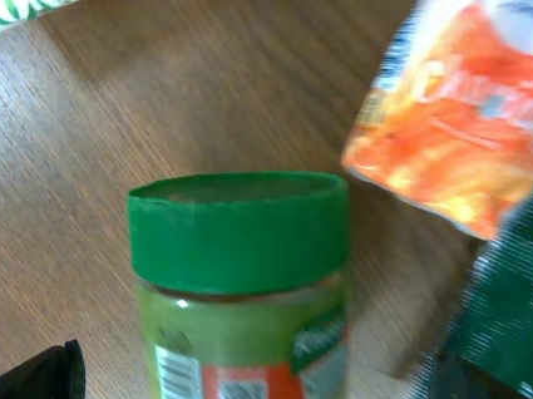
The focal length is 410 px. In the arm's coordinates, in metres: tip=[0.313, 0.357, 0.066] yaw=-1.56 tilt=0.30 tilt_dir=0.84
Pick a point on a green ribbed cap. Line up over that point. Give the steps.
Green ribbed cap: at (240, 232)
Where the gripper would land: (251, 358)
Error right in the image ~ -0.004 m
Error up in the image ~ 0.032 m
Image right, in the arm's axes = (cos(yaw), sin(yaw)) = (cos(-1.56), sin(-1.56)) = (0.011, -1.000)
Image up, in the arm's axes = (-sin(yaw), cos(yaw)) = (1.000, 0.011)
Move = error right * image right + error up * image up = -0.004 * (0.011, -1.000) + 0.032 * (1.000, 0.011) = (0.032, 0.004) m
Goal = tip + move = (0.313, 0.357) + (0.032, 0.004) = (0.345, 0.361) m
Distance to move = sqrt(0.032**2 + 0.004**2) = 0.032 m
Lined up before the move (within 0.02 m)? 0.032 >= 0.02, so no
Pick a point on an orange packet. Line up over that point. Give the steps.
Orange packet: at (507, 70)
Where the gripper would land: (251, 358)
Error right in the image ~ 0.059 m
Error up in the image ~ 0.071 m
Image right, in the arm's axes = (cos(yaw), sin(yaw)) = (cos(-1.56), sin(-1.56)) = (0.011, -1.000)
Image up, in the arm's axes = (-sin(yaw), cos(yaw)) = (1.000, 0.011)
Move = error right * image right + error up * image up = 0.059 * (0.011, -1.000) + 0.071 * (1.000, 0.011) = (0.072, -0.058) m
Goal = tip + move = (0.313, 0.357) + (0.072, -0.058) = (0.385, 0.299) m
Distance to move = sqrt(0.072**2 + (-0.058)**2) = 0.092 m
Lined up before the move (within 0.02 m)? 0.092 >= 0.02, so no
